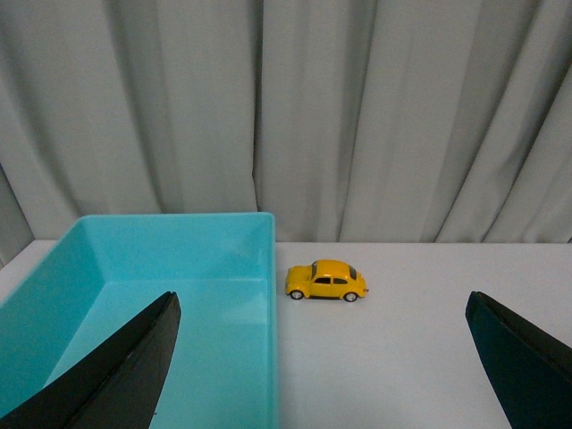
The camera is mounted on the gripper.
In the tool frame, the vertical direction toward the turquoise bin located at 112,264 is down.
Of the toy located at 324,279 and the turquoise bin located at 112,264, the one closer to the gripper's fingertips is the toy.
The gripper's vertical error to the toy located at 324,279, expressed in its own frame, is 0.217 m down.
